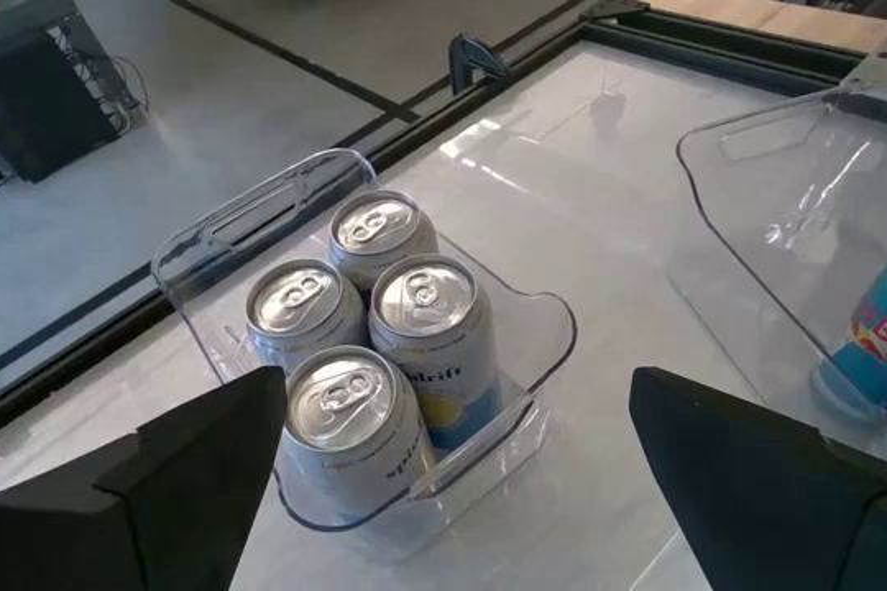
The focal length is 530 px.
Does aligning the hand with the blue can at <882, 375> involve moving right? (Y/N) Y
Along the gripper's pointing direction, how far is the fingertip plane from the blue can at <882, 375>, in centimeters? 16.9 centimeters
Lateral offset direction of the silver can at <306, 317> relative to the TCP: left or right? Left
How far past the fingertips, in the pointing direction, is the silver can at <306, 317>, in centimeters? 16.7 centimeters
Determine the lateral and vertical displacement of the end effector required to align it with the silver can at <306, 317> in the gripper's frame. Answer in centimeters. 7.0 centimeters to the left and 5.0 centimeters down
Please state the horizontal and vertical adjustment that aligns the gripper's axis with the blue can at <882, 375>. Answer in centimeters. 25.2 centimeters to the right and 8.6 centimeters down
